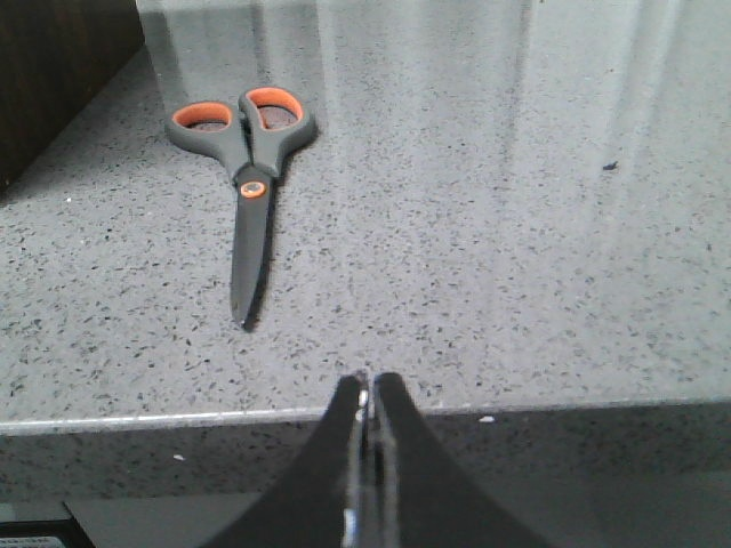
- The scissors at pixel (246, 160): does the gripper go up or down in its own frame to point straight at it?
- up
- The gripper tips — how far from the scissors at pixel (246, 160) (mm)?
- ~184 mm
